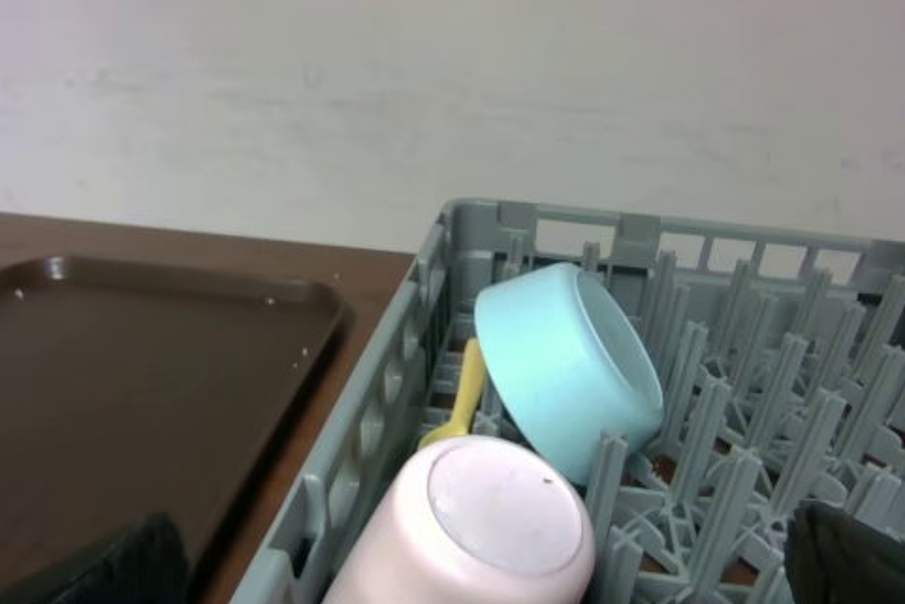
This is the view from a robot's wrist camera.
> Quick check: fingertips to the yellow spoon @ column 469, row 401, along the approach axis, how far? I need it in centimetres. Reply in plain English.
The fingertips would draw even with the yellow spoon @ column 469, row 401 after a forward move of 21.2 centimetres.
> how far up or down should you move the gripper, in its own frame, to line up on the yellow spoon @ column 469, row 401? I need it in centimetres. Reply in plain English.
The gripper's vertical error to the yellow spoon @ column 469, row 401, expressed in its own frame, is 9.7 centimetres down.
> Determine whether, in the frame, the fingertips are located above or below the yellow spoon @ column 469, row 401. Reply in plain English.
The fingertips appear below the yellow spoon @ column 469, row 401 in the frame.
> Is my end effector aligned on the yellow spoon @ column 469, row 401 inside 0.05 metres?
nope
